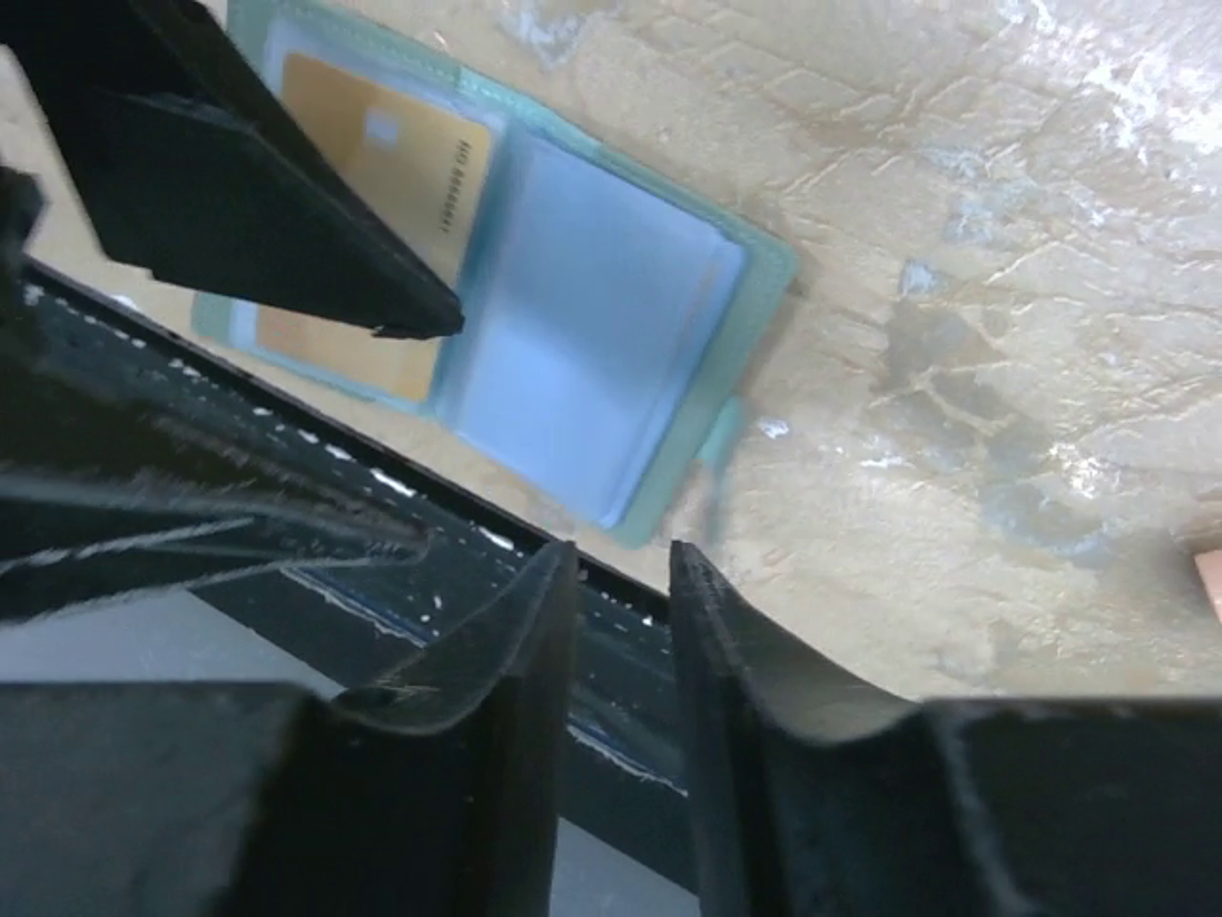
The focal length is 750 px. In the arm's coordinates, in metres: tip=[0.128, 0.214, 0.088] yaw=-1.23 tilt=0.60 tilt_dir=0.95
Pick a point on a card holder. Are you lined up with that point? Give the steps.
Card holder: pixel (621, 297)
Going straight down, the gripper lands at: (715, 442)
Error right in the picture ≈ -0.025 m
Error up in the picture ≈ 0.041 m
Picture right, in the arm's axes = (cos(yaw), sin(yaw)) = (cos(-1.23), sin(-1.23)) = (0.334, -0.942)
Picture up, in the arm's axes = (-sin(yaw), cos(yaw)) = (0.942, 0.334)
Move = error right × picture right + error up × picture up = -0.025 × (0.334, -0.942) + 0.041 × (0.942, 0.334) = (0.030, 0.037) m
New position = tip + move = (0.128, 0.214) + (0.030, 0.037) = (0.158, 0.251) m
Distance to move = √(0.030² + 0.037²) = 0.048 m
Lined up (within 0.02 m)? 0.048 ≥ 0.02, so no
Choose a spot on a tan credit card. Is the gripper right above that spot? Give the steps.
Tan credit card: pixel (413, 157)
Going straight down, the gripper lands at: (715, 442)
Error right in the picture ≈ -0.082 m
Error up in the picture ≈ 0.075 m
Picture right, in the arm's axes = (cos(yaw), sin(yaw)) = (cos(-1.23), sin(-1.23)) = (0.334, -0.942)
Picture up, in the arm's axes = (-sin(yaw), cos(yaw)) = (0.942, 0.334)
Move = error right × picture right + error up × picture up = -0.082 × (0.334, -0.942) + 0.075 × (0.942, 0.334) = (0.043, 0.102) m
New position = tip + move = (0.128, 0.214) + (0.043, 0.102) = (0.171, 0.316) m
Distance to move = √(0.043² + 0.102²) = 0.111 m
Lined up (within 0.02 m)? 0.111 ≥ 0.02, so no
